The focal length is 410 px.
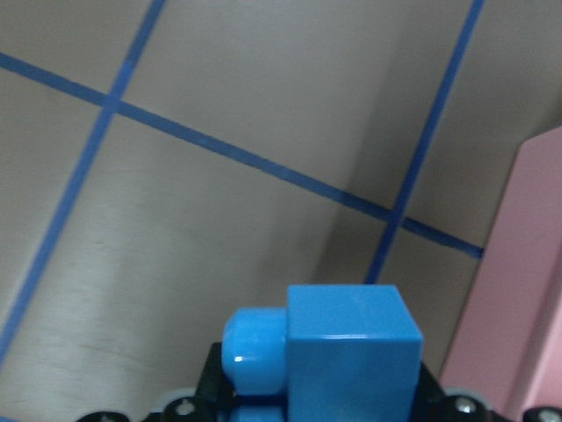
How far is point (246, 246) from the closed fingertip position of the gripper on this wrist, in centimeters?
16.5

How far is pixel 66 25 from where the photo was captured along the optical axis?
0.987ft

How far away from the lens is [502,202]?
33.9 cm

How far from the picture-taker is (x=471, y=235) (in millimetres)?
343

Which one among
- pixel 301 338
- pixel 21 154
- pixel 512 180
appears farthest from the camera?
pixel 512 180

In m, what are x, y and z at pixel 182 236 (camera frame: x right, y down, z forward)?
(-0.077, 0.018, 0.311)

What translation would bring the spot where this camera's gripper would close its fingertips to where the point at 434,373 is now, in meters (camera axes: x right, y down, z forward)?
(0.113, 0.076, 0.179)

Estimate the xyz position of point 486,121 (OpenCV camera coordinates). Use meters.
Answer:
(0.172, -0.077, 0.345)

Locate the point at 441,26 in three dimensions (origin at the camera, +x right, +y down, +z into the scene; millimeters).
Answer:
(132, -155, 340)

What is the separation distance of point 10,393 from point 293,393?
0.916ft

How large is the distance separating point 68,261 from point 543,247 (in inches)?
13.17

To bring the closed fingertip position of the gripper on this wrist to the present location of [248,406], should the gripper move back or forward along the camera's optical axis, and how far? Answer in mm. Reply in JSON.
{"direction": "back", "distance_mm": 36}

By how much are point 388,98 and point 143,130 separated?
19.6 centimetres

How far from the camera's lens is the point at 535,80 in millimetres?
352

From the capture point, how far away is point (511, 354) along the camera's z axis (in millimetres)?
267

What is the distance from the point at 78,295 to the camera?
0.985 feet

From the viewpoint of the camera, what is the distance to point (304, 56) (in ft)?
1.065

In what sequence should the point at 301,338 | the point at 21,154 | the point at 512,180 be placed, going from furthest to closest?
the point at 512,180
the point at 21,154
the point at 301,338

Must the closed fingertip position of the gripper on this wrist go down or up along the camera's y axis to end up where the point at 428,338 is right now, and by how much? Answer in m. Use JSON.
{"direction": "down", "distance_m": 0.047}

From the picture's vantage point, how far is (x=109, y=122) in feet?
0.999

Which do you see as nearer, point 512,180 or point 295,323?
point 295,323

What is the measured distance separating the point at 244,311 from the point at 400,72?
0.276 metres

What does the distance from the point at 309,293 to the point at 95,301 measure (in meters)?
0.237

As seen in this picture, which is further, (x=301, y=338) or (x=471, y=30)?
(x=471, y=30)

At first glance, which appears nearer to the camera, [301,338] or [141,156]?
[301,338]

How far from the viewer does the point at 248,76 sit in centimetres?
31.9

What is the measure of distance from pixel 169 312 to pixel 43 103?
180mm
